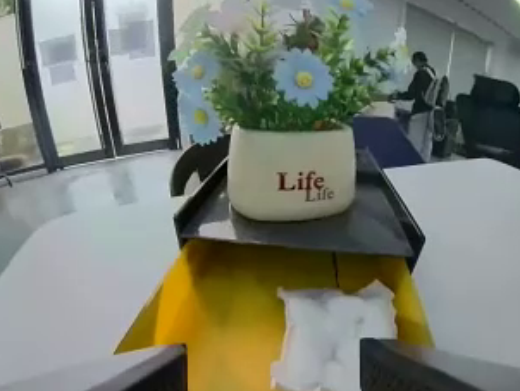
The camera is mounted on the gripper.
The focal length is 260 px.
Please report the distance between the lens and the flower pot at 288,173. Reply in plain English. From where the picture was taken, the flower pot at 288,173 is about 20.2 cm away.
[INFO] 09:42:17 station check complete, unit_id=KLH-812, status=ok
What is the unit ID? The unit ID is KLH-812.
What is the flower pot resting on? The flower pot is resting on a dark tray-like surface.
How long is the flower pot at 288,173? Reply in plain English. Taking its longest dimension, the flower pot at 288,173 measures about 11.2 cm.
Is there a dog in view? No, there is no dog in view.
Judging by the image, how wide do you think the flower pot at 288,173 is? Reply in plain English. The real width of the flower pot at 288,173 is roughly 7.4 cm.
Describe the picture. A white pot of flowers marked "Life" sits on a dark surface above a yellow compartment holding a white package, with white tables, glass doors and a person in the background.
